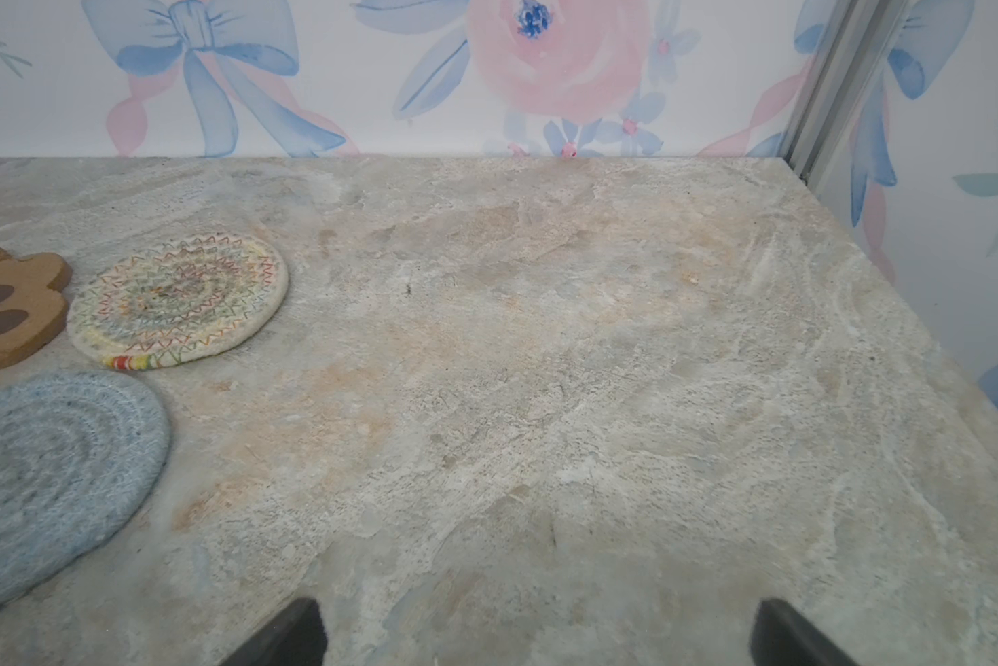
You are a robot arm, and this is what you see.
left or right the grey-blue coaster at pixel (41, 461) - Left
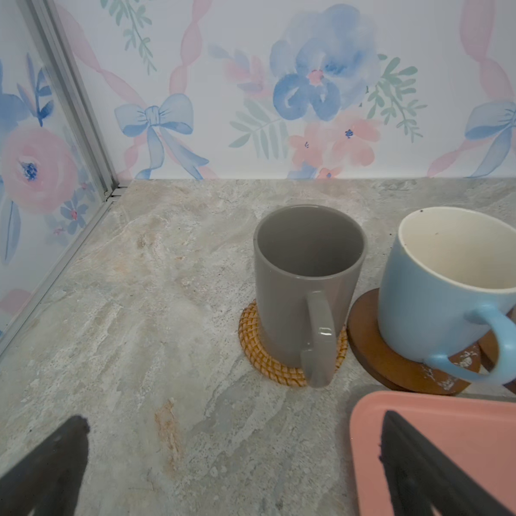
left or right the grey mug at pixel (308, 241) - Right
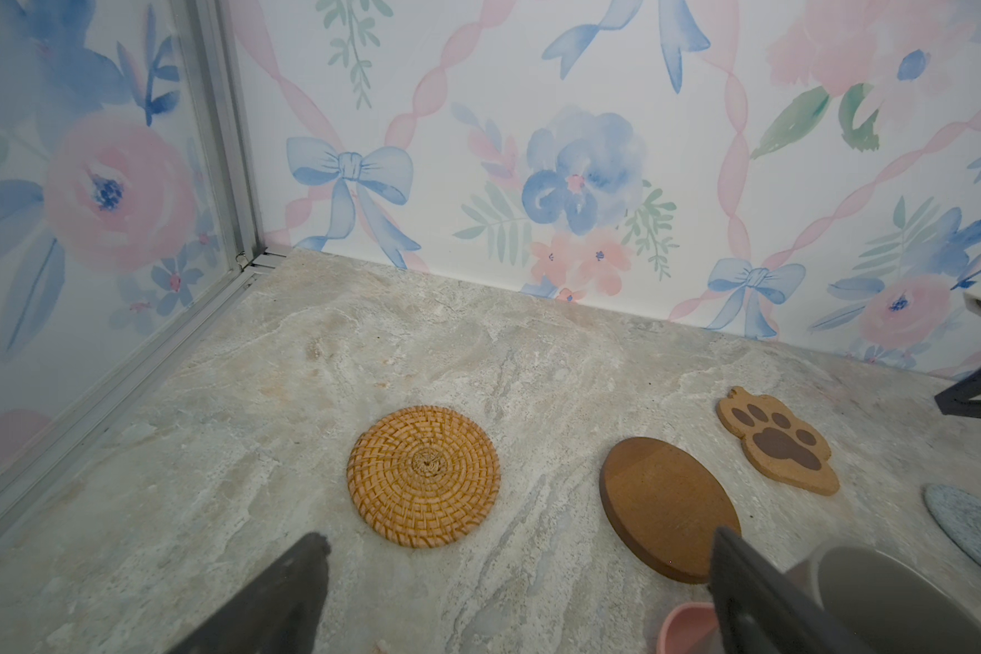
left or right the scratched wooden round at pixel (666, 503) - Right
